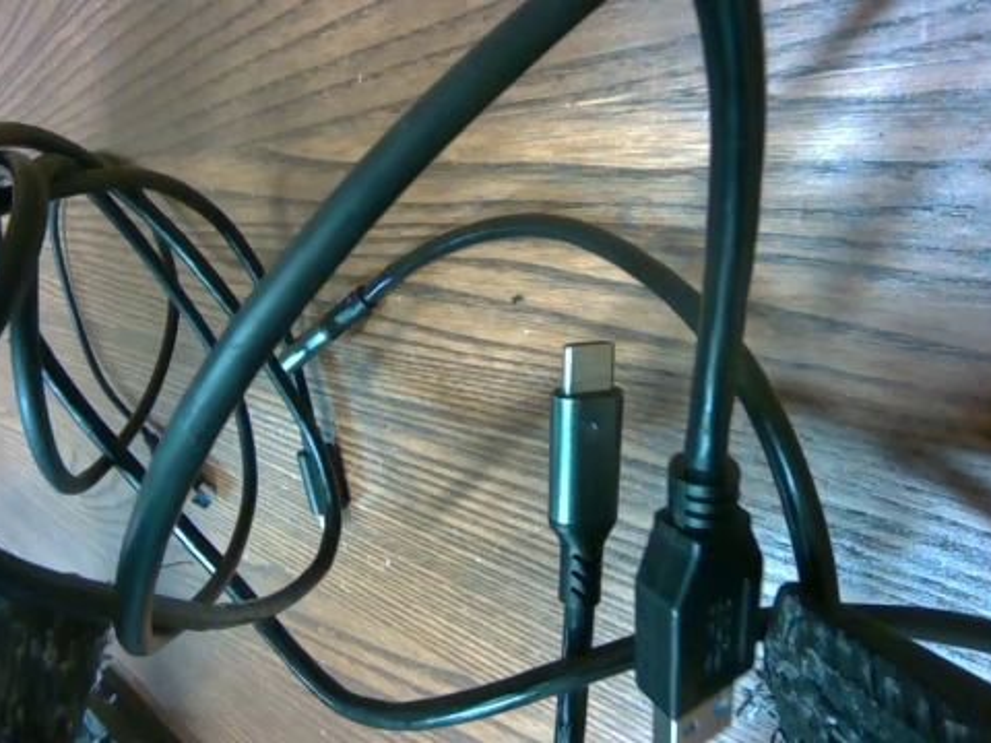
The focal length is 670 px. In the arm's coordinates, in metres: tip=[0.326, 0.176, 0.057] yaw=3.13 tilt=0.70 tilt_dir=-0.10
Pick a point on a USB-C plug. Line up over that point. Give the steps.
USB-C plug: at (585, 424)
Where the gripper would land: (645, 445)
Error right in the image: about 0.007 m (measured in the arm's xy plane; from this camera angle, the point appears left of the landing spot)
Error up in the image: about 0.024 m
Image right, in the arm's axes = (cos(yaw), sin(yaw)) = (cos(3.13), sin(3.13)) = (-1.000, 0.012)
Image up, in the arm's axes = (-sin(yaw), cos(yaw)) = (-0.012, -1.000)
Move = error right * image right + error up * image up = 0.007 * (-1.000, 0.012) + 0.024 * (-0.012, -1.000) = (-0.007, -0.024) m
Goal = tip + move = (0.326, 0.176) + (-0.007, -0.024) = (0.319, 0.152) m
Length of the move = sqrt((-0.007)^2 + (-0.024)^2) = 0.025 m
Lined up to begin with (within 0.02 m)? 0.025 >= 0.02, so no
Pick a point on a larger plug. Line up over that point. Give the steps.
Larger plug: at (694, 599)
Where the gripper would land: (645, 445)
Error right in the image: about 0.029 m
Error up in the image: about 0.009 m (measured in the arm's xy plane; from this camera angle, the point appears below the landing spot)
Image right, in the arm's axes = (cos(yaw), sin(yaw)) = (cos(3.13), sin(3.13)) = (-1.000, 0.012)
Image up, in the arm's axes = (-sin(yaw), cos(yaw)) = (-0.012, -1.000)
Move = error right * image right + error up * image up = 0.029 * (-1.000, 0.012) + 0.009 * (-0.012, -1.000) = (-0.029, -0.009) m
Goal = tip + move = (0.326, 0.176) + (-0.029, -0.009) = (0.297, 0.167) m
Length of the move = sqrt((-0.029)^2 + (-0.009)^2) = 0.030 m
Lined up to begin with (within 0.02 m)? 0.030 >= 0.02, so no
